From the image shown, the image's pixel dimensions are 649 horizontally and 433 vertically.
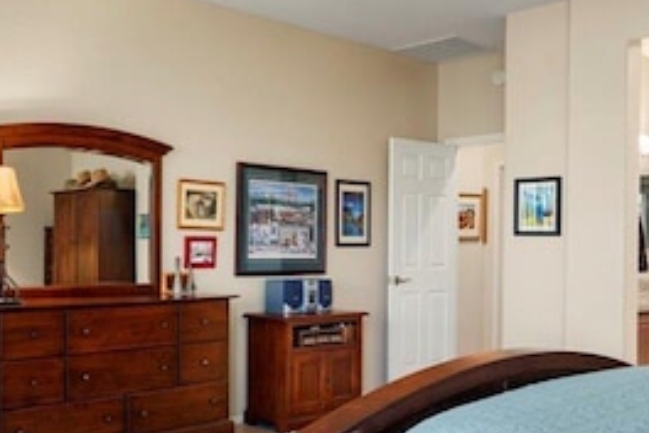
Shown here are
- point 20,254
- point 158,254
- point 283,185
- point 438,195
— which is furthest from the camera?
point 438,195

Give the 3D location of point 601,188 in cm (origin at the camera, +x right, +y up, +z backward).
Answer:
(160, 15, -498)

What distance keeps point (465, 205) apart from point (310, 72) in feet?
8.99

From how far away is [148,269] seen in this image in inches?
174

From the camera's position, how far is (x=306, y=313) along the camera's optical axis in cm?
514

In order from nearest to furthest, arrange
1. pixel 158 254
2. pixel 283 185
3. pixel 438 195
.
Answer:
pixel 158 254 → pixel 283 185 → pixel 438 195

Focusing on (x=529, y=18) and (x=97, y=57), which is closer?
(x=97, y=57)

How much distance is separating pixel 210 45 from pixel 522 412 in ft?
11.9

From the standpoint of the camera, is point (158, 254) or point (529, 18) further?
point (529, 18)

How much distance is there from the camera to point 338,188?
5.82 m

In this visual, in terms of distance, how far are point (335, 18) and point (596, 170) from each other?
6.31 feet

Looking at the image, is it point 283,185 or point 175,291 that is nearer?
point 175,291

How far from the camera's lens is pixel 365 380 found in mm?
5923

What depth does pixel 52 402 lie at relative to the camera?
11.3 ft

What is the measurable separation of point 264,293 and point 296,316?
1.20 feet

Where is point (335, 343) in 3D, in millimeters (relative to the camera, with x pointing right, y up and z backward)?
(47, -869, -5197)

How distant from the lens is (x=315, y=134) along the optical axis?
18.6 ft

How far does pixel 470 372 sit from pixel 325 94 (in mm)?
3869

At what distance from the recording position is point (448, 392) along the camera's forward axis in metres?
2.04

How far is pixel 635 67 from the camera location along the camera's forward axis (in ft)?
16.6

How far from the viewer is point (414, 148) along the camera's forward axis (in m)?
6.42

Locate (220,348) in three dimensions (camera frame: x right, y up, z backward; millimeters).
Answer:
(-623, -774, -4345)

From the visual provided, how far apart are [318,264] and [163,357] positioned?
186cm
